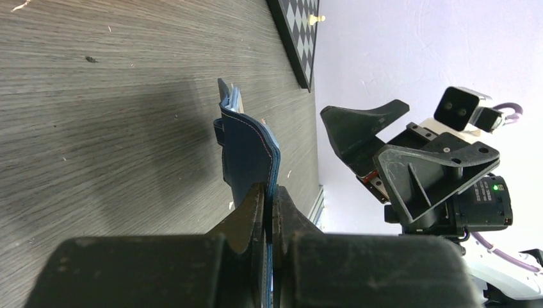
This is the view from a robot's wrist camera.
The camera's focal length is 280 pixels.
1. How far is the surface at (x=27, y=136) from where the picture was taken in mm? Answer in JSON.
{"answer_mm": 131}
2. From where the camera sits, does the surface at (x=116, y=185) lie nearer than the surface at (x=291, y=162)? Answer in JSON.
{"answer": true}
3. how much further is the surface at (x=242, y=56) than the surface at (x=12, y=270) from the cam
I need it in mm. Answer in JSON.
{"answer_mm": 220}
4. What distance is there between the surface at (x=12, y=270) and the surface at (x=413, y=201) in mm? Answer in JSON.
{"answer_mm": 268}
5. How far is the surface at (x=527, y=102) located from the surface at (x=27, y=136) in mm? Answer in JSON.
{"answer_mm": 890}
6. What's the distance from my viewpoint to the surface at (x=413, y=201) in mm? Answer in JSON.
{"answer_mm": 238}
